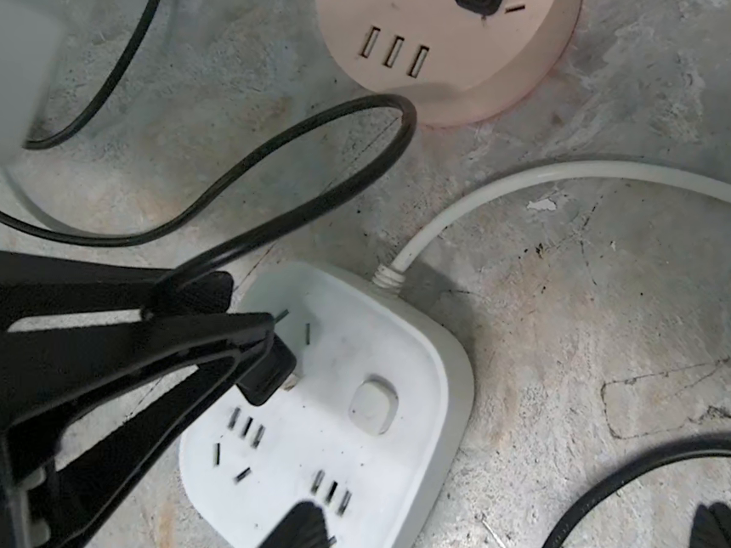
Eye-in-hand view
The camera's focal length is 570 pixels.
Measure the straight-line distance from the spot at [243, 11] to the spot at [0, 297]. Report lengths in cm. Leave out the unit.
19.9
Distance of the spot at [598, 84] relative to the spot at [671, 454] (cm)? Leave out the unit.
13.2
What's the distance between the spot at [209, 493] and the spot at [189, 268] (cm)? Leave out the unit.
9.4
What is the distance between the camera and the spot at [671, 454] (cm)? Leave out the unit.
18.5
